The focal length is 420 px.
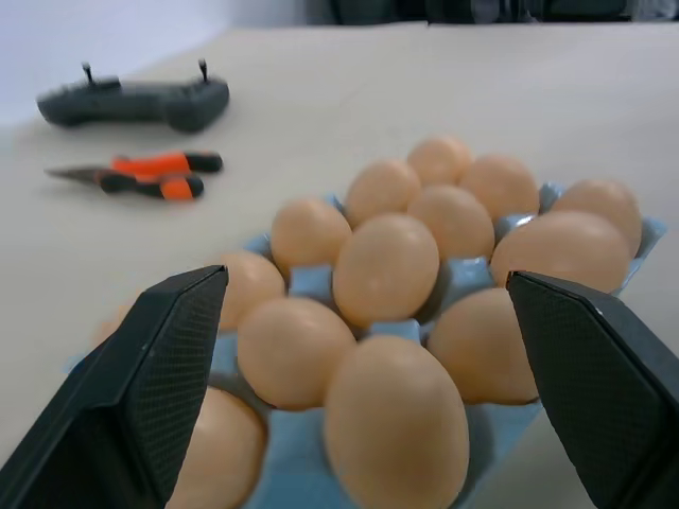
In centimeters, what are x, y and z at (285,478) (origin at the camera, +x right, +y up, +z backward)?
(-1.5, -6.4, -12.0)

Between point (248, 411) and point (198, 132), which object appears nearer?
point (248, 411)

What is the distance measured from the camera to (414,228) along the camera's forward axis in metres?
0.17

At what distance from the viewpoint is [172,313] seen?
0.229ft

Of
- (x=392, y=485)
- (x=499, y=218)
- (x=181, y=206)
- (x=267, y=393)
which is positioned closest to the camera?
(x=392, y=485)

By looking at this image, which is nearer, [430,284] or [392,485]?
[392,485]

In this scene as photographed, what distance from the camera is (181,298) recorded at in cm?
7.4

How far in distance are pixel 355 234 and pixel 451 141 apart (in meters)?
0.09

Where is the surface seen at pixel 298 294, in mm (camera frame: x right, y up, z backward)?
(-17, -16, -175)

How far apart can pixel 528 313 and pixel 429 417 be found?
0.04m

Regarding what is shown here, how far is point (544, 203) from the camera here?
210mm

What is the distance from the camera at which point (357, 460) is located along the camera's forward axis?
0.11 meters

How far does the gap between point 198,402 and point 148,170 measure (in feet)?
0.98

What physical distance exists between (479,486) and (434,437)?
26mm

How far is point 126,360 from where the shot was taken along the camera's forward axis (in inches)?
2.38

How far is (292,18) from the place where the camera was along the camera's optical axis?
912 mm

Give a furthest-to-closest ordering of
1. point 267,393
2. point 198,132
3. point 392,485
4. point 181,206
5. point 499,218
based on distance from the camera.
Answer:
point 198,132
point 181,206
point 499,218
point 267,393
point 392,485

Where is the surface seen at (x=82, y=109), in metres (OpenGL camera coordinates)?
(-0.283, 0.161, -0.455)

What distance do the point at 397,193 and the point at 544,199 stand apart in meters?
0.08

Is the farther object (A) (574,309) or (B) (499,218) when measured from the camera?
(B) (499,218)

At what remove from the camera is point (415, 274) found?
156mm

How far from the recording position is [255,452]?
131 mm
